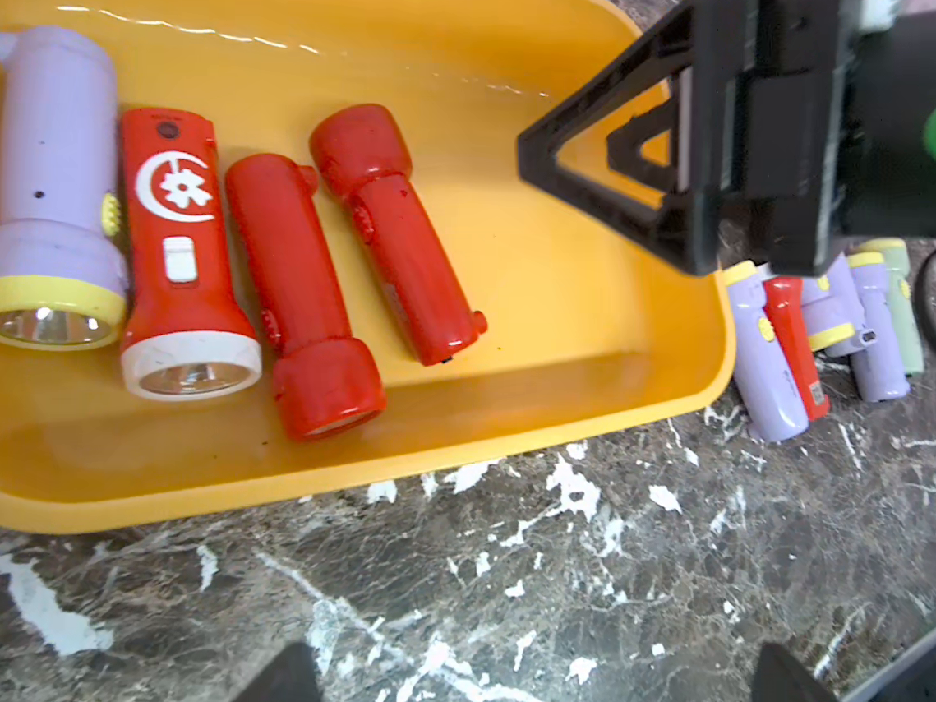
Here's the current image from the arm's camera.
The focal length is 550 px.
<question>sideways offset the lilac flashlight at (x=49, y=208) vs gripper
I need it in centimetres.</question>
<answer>Roughly 17.6cm left.</answer>
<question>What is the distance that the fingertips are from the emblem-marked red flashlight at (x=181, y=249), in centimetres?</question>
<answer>20.8cm, roughly.</answer>
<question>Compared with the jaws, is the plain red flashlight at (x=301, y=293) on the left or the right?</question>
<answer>The plain red flashlight at (x=301, y=293)? left.</answer>
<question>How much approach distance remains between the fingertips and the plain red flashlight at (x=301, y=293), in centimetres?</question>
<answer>About 16.2cm.</answer>
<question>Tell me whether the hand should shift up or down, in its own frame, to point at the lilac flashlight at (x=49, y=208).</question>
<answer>The gripper should go up.</answer>
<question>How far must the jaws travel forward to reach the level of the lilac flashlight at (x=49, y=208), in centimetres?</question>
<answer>13.9cm more.</answer>
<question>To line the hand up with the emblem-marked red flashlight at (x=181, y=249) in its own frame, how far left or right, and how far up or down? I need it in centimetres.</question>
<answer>Move 14.0cm left and 2.4cm up.</answer>
